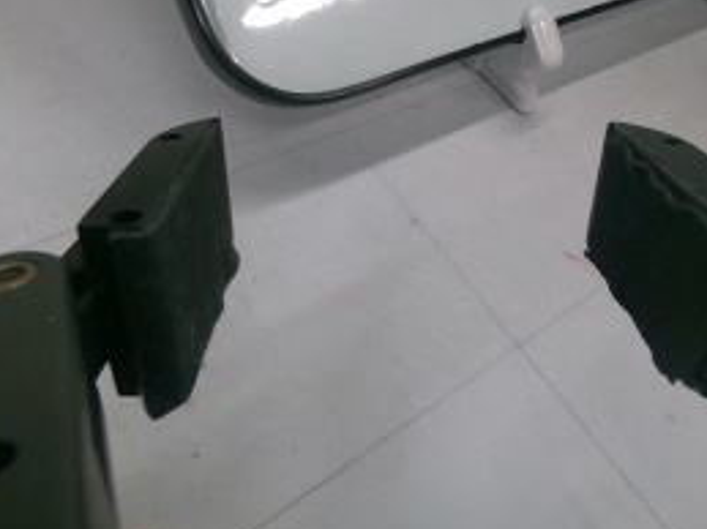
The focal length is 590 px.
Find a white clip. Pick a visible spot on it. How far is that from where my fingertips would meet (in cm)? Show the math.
Where the fingertips would meet: at (403, 192), depth ≈ 10.8 cm
White clip: at (506, 66), depth ≈ 22.3 cm
Ahead = object depth − fingertip depth = 22.3 − 10.8 = 11.5 cm
Right of the fingertips ≈ 4.4 cm
Down from the fingertips ≈ -5.3 cm
Distance = √(ahead² + right² + down²) = √(11.5² + 4.4² + (-5.3)²) = 13.4 cm
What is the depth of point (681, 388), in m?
0.175
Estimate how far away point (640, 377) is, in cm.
17.5
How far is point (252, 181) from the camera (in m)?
0.184
